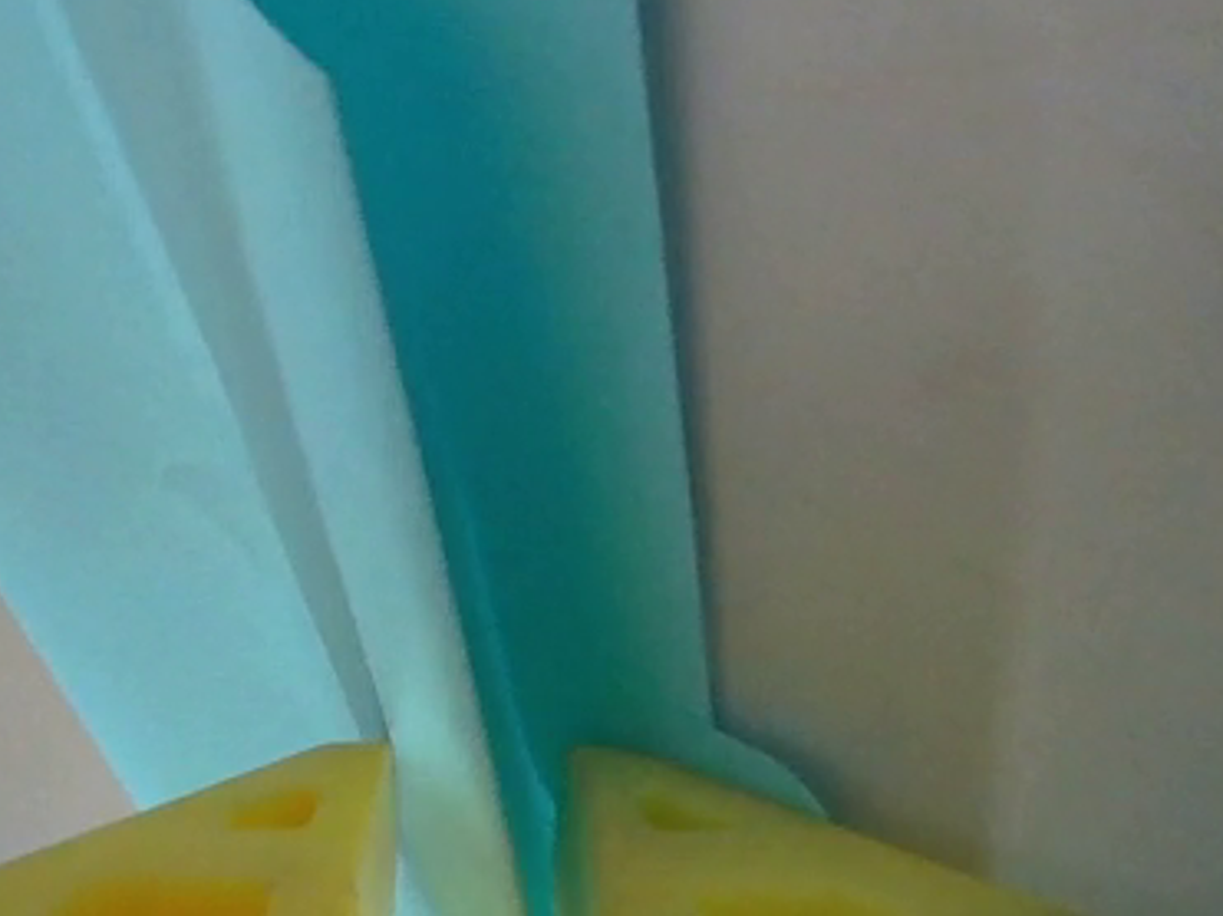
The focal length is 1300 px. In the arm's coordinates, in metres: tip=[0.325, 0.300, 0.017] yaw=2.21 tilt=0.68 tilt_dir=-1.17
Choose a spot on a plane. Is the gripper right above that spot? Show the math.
Plane: pixel (413, 212)
Going straight down, the gripper lands at: (498, 796)
Gap right in the picture ≈ -0.007 m
Gap up in the picture ≈ 0.043 m
Picture right, in the arm's axes = (cos(yaw), sin(yaw)) = (cos(2.21), sin(2.21)) = (-0.597, 0.803)
Picture up, in the arm's axes = (-sin(yaw), cos(yaw)) = (-0.803, -0.597)
Move = gap right · picture right + gap up · picture up = -0.007 · (-0.597, 0.803) + 0.043 · (-0.803, -0.597) = (-0.030, -0.031) m
Goal = tip + move = (0.325, 0.300) + (-0.030, -0.031) = (0.295, 0.269) m
Distance to move = √((-0.030)² + (-0.031)²) = 0.043 m
Lined up (within 0.02 m)? 0.043 ≥ 0.02, so no
